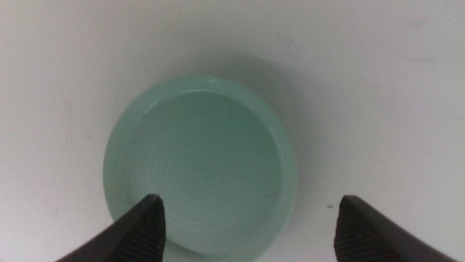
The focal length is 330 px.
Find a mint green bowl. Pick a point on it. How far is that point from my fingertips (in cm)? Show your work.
Where the fingertips would meet: at (247, 221), depth ~ 11.9 cm
Mint green bowl: at (199, 148), depth ~ 30.1 cm
Forward = object depth - fingertip depth = 30.1 - 11.9 = 18.2 cm
Right of the fingertips ~ -3.3 cm
Down from the fingertips ~ -1.7 cm
Straight-line distance = sqrt(forward**2 + right**2 + down**2) = sqrt(18.2**2 + (-3.3)**2 + (-1.7)**2) = 18.6 cm
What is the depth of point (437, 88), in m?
0.27
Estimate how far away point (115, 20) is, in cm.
33.1
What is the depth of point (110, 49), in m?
0.33
